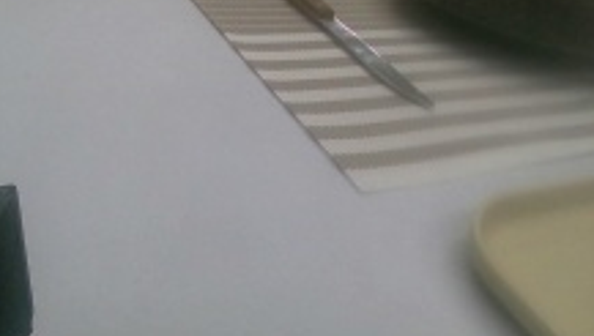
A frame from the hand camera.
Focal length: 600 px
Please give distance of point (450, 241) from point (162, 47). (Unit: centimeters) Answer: 18.2 centimeters
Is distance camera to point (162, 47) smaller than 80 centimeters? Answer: Yes
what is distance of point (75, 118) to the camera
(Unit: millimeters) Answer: 248 millimeters
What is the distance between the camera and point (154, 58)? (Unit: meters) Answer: 0.304 meters
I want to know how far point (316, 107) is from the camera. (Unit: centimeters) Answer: 29.1 centimeters
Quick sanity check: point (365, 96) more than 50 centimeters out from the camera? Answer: No
